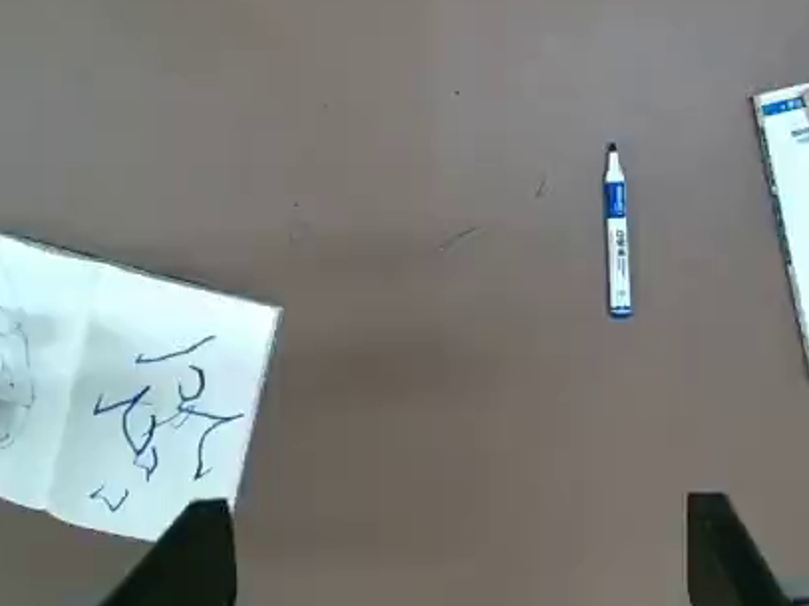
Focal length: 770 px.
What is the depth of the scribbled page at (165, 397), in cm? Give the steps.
Physical size ≈ 20.6 cm
Edge pixels: (133, 535), (191, 287)
Size in pixels = √((191 - 133)² + (535 - 287)²) = 255 px
Distance from the camera = focal length · physical size / size in pixels = 770 · 20.6 / 255 = 62.2 cm
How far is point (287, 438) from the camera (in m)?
0.620
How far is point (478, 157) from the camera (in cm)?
60.3
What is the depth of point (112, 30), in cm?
59.0
